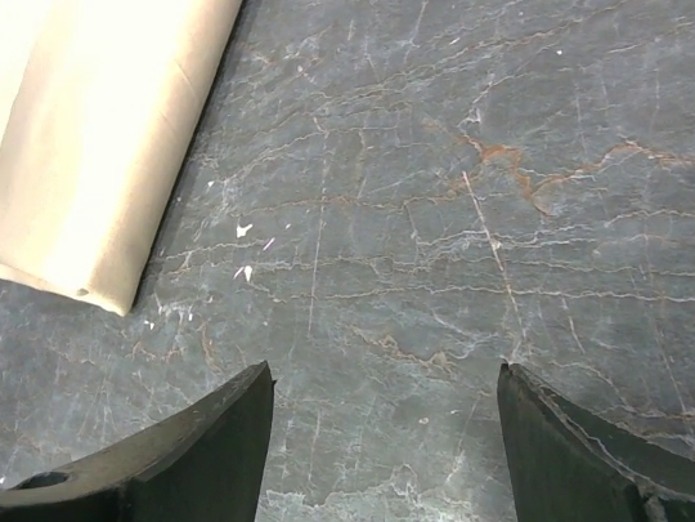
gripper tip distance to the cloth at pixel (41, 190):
30 centimetres
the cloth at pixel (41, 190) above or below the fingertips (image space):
above
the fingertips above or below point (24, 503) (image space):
above
